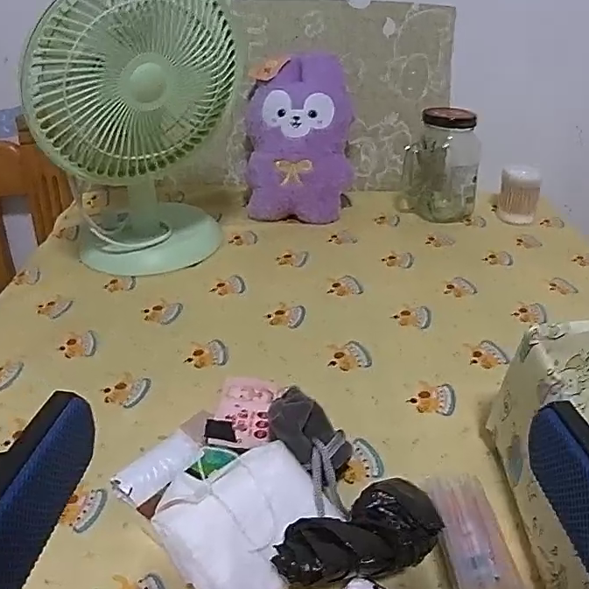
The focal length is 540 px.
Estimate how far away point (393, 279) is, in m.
0.561
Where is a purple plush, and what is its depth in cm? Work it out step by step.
Location: (299, 120)
Edge pixels: (250, 137), (346, 137)
Size in pixels = 346 - 250 = 96 px
Physical size ≈ 12.3 cm
Depth = focal length × physical size / size in pixels = 540 × 12.3 / 96 = 69.2 cm
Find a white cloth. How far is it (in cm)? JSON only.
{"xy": [221, 527], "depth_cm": 23.9}
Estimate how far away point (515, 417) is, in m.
0.299
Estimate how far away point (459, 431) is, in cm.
35.8
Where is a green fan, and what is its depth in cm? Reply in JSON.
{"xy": [129, 68], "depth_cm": 43.4}
